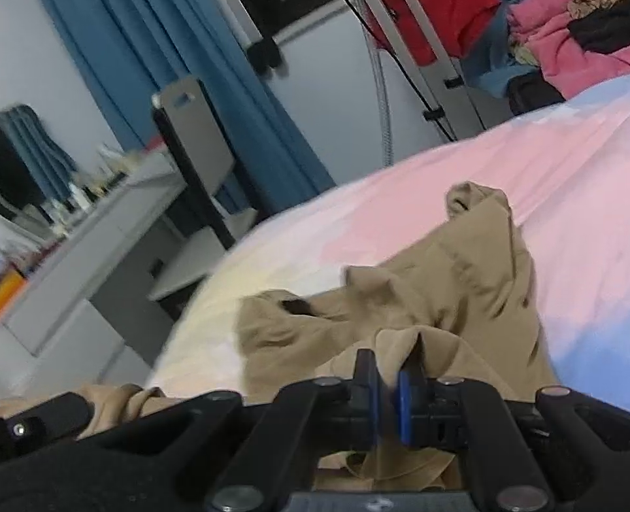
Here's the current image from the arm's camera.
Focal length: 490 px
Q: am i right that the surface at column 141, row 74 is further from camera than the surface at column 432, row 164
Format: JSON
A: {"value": true}
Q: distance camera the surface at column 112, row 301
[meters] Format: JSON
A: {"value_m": 1.60}
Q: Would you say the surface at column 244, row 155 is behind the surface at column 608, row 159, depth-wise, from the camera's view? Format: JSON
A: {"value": true}
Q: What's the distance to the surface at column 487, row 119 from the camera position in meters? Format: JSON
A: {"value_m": 1.31}
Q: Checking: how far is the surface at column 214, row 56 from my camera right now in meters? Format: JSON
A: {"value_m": 1.62}
